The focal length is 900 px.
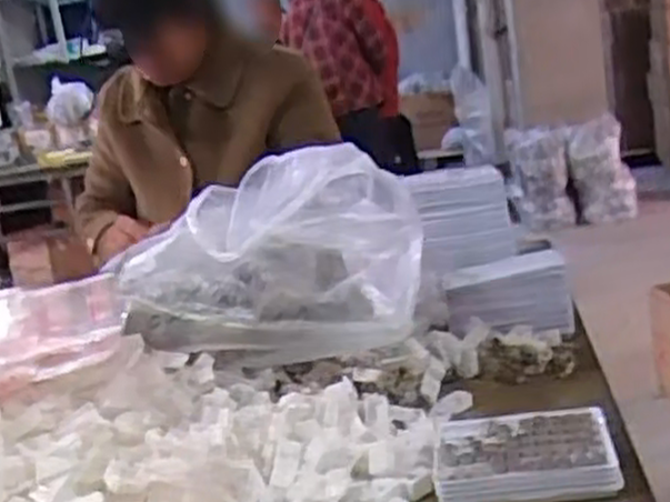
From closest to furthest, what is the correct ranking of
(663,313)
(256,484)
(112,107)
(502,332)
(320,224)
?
(256,484) < (320,224) < (502,332) < (112,107) < (663,313)

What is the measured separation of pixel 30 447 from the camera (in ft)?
2.009

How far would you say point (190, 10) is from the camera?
4.413ft

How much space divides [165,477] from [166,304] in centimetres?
26.3

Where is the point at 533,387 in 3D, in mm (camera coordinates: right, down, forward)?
(187, 128, 840)

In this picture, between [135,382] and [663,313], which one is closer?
[135,382]

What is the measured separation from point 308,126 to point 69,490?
92.7cm

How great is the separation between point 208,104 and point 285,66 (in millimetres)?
158

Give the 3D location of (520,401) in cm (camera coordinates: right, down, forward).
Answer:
(17.2, 14.0, 82.9)

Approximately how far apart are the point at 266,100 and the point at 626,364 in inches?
64.25

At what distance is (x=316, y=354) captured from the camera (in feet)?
2.566

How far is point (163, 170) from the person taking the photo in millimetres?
1532

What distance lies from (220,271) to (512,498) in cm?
34.2

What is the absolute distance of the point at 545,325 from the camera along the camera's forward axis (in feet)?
3.029

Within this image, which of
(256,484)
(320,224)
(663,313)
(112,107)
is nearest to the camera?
(256,484)

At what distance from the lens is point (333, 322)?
0.759m

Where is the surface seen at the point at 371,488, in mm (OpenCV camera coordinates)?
(27, 176, 665)

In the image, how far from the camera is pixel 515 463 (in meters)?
0.639

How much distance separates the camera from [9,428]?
2.035 feet

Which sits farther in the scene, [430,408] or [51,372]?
[430,408]

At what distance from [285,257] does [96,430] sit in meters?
0.283

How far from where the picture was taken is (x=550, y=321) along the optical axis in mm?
923

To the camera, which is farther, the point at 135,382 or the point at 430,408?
the point at 430,408
